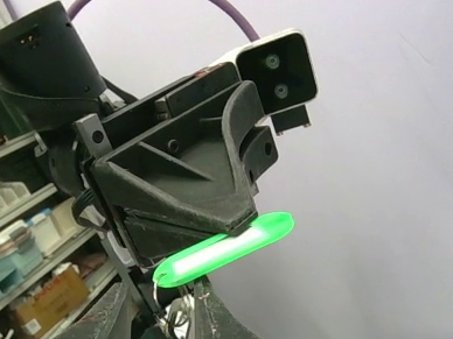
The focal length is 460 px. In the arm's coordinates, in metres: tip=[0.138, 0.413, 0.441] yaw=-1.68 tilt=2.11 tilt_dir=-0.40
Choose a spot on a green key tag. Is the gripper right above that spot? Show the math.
Green key tag: at (220, 249)
Where the gripper would land: (161, 292)
Error right in the picture ≈ 0.023 m
Error up in the picture ≈ 0.002 m
Picture right, in the arm's axes = (cos(yaw), sin(yaw)) = (cos(-1.68), sin(-1.68)) = (-0.109, -0.994)
Picture up, in the arm's axes = (-sin(yaw), cos(yaw)) = (0.994, -0.109)
Move = error right × picture right + error up × picture up = 0.023 × (-0.109, -0.994) + 0.002 × (0.994, -0.109) = (-0.001, -0.023) m
Goal = tip + move = (0.138, 0.413) + (-0.001, -0.023) = (0.137, 0.390) m
Distance to move = √((-0.001)² + (-0.023)²) = 0.023 m
Lined up (within 0.02 m)? 0.023 ≥ 0.02, so no
